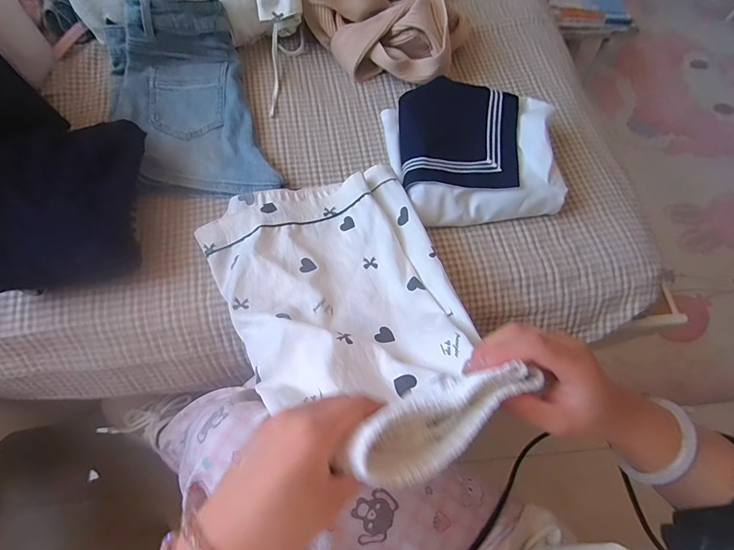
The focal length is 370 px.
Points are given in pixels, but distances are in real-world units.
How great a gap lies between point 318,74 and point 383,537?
0.664 meters

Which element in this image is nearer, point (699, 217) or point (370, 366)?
point (370, 366)

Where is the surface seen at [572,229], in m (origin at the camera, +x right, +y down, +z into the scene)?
(0.288, -0.064, 0.542)

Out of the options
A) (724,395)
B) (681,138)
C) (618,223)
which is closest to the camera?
(618,223)

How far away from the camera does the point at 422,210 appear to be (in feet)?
1.683

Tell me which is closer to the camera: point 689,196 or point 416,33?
point 416,33

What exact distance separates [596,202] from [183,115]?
2.048ft

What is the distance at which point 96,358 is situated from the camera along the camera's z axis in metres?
0.473

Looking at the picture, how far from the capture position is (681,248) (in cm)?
100.8

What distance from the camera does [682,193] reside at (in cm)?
102.4

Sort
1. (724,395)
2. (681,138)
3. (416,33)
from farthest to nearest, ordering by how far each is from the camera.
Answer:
(681,138) > (724,395) > (416,33)

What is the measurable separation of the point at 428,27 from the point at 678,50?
1.045m

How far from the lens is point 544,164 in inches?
20.44

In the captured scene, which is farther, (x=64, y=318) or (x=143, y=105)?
(x=143, y=105)

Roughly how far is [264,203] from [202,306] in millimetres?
158

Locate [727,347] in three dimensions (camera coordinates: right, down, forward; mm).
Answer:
(871, 178, 935)

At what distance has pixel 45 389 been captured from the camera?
511 millimetres

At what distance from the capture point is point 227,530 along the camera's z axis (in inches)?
7.16

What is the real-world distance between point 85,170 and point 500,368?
52.5 centimetres

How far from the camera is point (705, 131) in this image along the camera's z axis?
3.559ft

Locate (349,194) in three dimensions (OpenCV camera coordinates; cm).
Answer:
(-2.5, -11.1, 52.0)

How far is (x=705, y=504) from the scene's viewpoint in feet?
0.953

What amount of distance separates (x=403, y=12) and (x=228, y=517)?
0.668 meters
